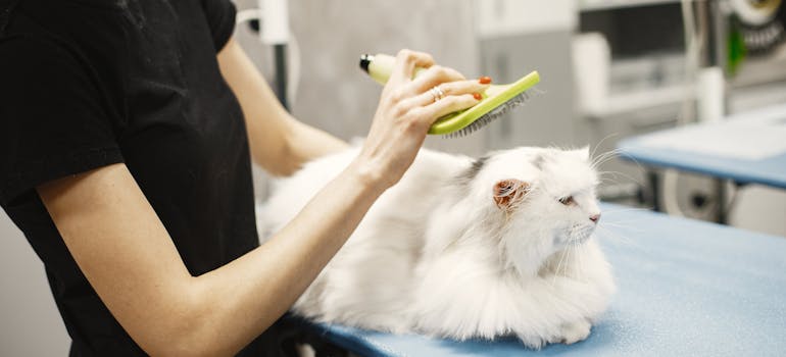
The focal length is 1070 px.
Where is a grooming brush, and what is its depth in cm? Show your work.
Location: (469, 115)
Opposite edges: (360, 66), (522, 103)
Size in pixels = √((522 − 360)² + (103 − 66)²) = 166 px
True size ≈ 17.2 cm
Depth = focal length × true size / size in pixels = 1070 × 17.2 / 166 = 110.9 cm
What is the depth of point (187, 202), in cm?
116.6
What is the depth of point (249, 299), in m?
1.09
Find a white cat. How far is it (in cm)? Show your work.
Location: (464, 248)
Opposite edges: (262, 236), (596, 248)
Size in pixels = √((596 − 262)² + (248 − 236)²) = 334 px
True size ≈ 35.6 cm
Depth = focal length × true size / size in pixels = 1070 × 35.6 / 334 = 114.0 cm
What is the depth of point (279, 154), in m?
1.46
